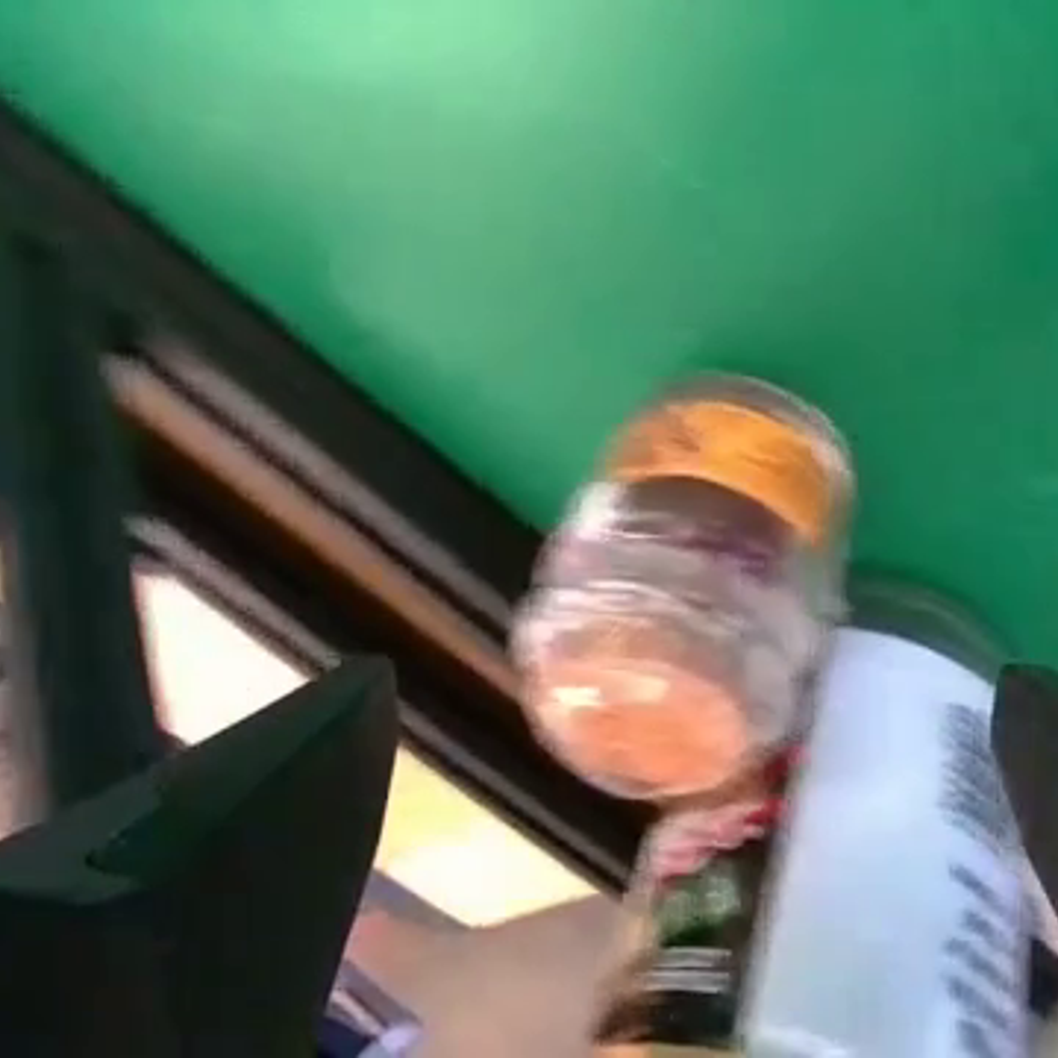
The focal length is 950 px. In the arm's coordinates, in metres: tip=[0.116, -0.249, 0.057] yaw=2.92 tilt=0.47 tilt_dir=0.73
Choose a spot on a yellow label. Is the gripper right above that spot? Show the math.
Yellow label: at (715, 442)
Going straight down, the gripper lands at: (704, 596)
Offset right in the picture ≈ -0.004 m
Offset up in the picture ≈ 0.004 m
Picture right, in the arm's axes = (cos(yaw), sin(yaw)) = (cos(2.92), sin(2.92)) = (-0.976, 0.220)
Picture up, in the arm's axes = (-sin(yaw), cos(yaw)) = (-0.220, -0.976)
Move = offset right · picture right + offset up · picture up = -0.004 · (-0.976, 0.220) + 0.004 · (-0.220, -0.976) = (0.003, -0.005) m
Goal = tip + move = (0.116, -0.249) + (0.003, -0.005) = (0.119, -0.254) m
Distance to move = √(0.003² + (-0.005)²) = 0.006 m
Lined up (within 0.02 m)? 0.006 < 0.02, so yes
